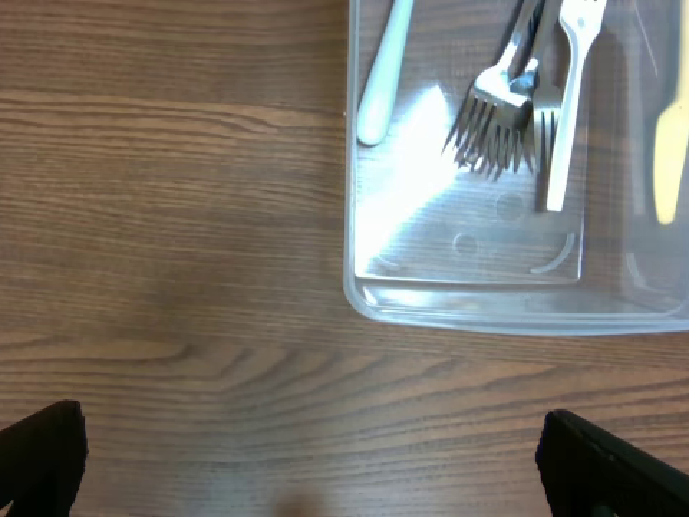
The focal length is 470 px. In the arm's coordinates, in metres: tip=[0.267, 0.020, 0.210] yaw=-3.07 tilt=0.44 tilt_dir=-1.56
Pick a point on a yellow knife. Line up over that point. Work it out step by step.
Yellow knife: pixel (672, 135)
Going straight down, the gripper lands at: (303, 307)
Offset right in the picture ≈ 0.247 m
Offset up in the picture ≈ 0.118 m
Picture right, in the arm's axes = (cos(yaw), sin(yaw)) = (cos(-3.07), sin(-3.07)) = (-0.997, -0.072)
Picture up, in the arm's axes = (-sin(yaw), cos(yaw)) = (0.072, -0.997)
Move = offset right · picture right + offset up · picture up = 0.247 · (-0.997, -0.072) + 0.118 · (0.072, -0.997) = (-0.238, -0.135) m
Goal = tip + move = (0.267, 0.020) + (-0.238, -0.135) = (0.029, -0.115) m
Length of the move = √((-0.238)² + (-0.135)²) = 0.274 m
Lined up before the move (within 0.02 m)? 0.274 ≥ 0.02, so no
